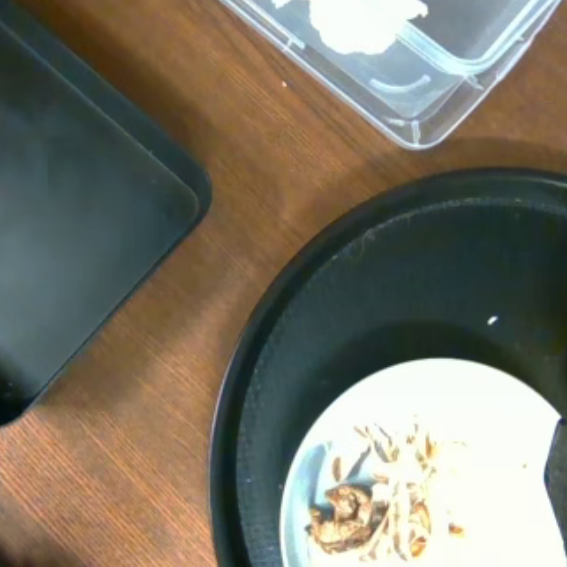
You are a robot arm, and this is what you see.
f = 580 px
State which way the round black tray at x=476, y=265 must move sideways for it to be horizontally centred in the photo. Left
Hey, if I nudge the gripper 600 millimetres forward, are the fingertips going to end up past the round black tray at x=476, y=265? Write 1 for yes and 0 for no. 1
